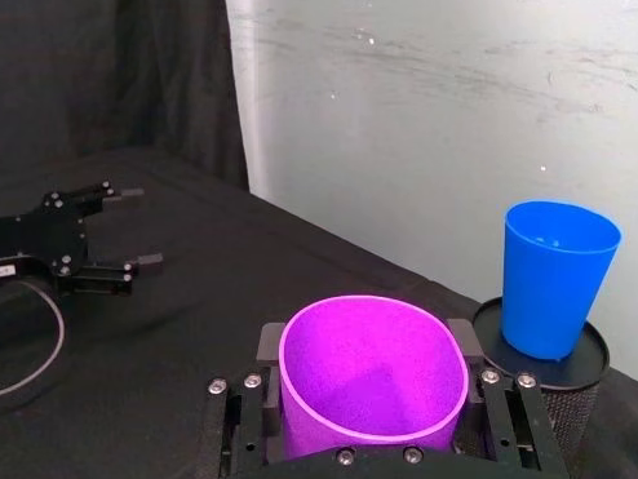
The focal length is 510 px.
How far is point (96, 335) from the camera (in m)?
0.453
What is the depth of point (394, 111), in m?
0.882
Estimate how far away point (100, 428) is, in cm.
36.4
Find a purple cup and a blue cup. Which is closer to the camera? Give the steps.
Purple cup: at (375, 373), depth ≈ 16.6 cm
Blue cup: at (572, 256), depth ≈ 26.6 cm
Comparison: 16.6 < 26.6
Closer to the camera: purple cup
